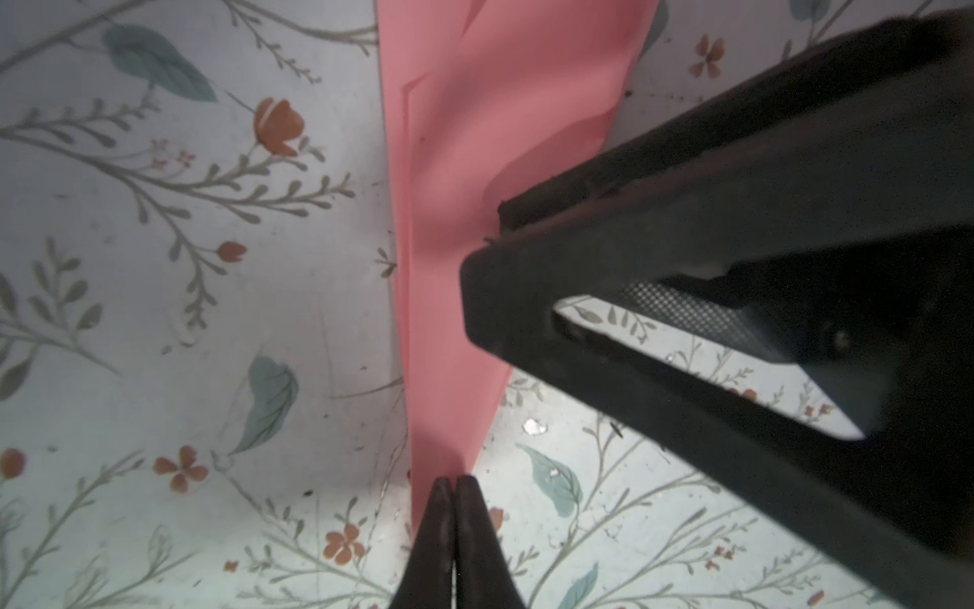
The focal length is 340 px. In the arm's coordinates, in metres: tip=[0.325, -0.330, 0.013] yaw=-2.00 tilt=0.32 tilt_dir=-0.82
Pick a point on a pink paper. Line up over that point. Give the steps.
Pink paper: at (505, 74)
Going straight down, the gripper lands at: (451, 472)
Offset right in the image ≈ 0.014 m
Offset up in the image ≈ 0.104 m
Image right, in the arm's axes = (cos(yaw), sin(yaw)) = (cos(-2.00), sin(-2.00)) = (-0.416, -0.909)
Image up, in the arm's axes = (-sin(yaw), cos(yaw)) = (0.909, -0.416)
Move = offset right × image right + offset up × image up = 0.014 × (-0.416, -0.909) + 0.104 × (0.909, -0.416) = (0.089, -0.056) m
Target = tip + move = (0.325, -0.330) + (0.089, -0.056) = (0.414, -0.386) m
Distance to move = √(0.089² + (-0.056)²) = 0.105 m
Lined up before the move (within 0.02 m)? 0.105 ≥ 0.02, so no
